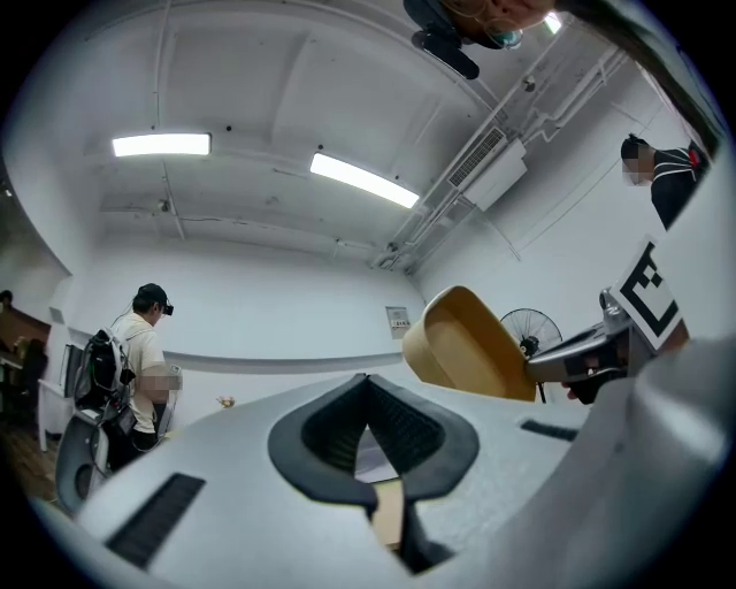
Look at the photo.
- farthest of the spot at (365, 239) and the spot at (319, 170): The spot at (365, 239)
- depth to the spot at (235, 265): 2.01 m
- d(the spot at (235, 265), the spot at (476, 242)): 3.61 m
